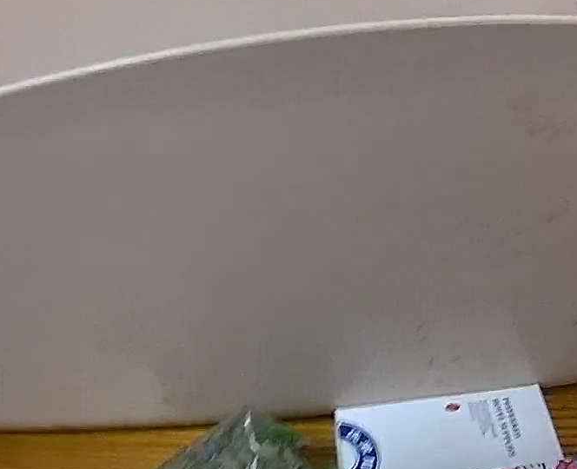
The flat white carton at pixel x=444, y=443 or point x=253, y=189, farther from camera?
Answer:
The flat white carton at pixel x=444, y=443
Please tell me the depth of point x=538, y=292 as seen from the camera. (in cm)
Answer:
13.7 cm
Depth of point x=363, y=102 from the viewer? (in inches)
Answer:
4.1 in
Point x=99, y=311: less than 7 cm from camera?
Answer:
No
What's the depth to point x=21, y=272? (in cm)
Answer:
12.8 cm
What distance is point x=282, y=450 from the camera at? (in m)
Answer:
0.138 m
